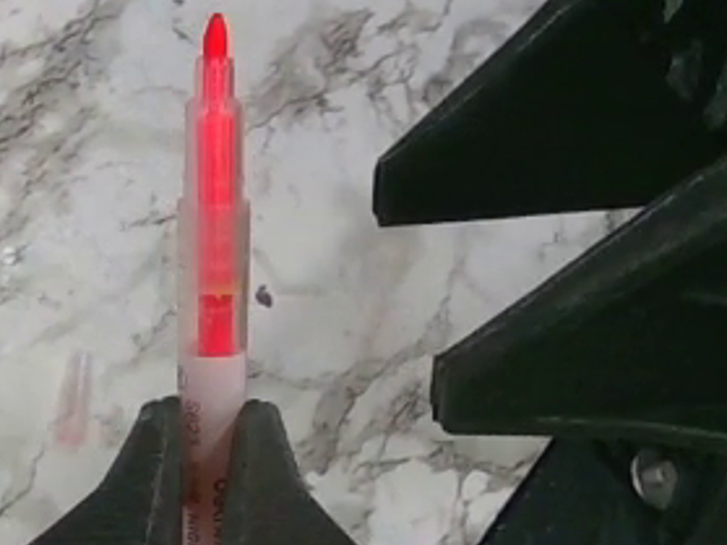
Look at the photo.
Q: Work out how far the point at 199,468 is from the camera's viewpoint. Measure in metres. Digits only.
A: 0.128
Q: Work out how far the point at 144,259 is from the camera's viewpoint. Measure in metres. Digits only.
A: 0.396
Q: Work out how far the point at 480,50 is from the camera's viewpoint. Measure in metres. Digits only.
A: 0.546
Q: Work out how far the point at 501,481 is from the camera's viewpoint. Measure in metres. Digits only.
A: 0.459
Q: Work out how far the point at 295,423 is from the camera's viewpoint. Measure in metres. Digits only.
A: 0.410
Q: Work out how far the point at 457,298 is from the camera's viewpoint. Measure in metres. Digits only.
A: 0.480
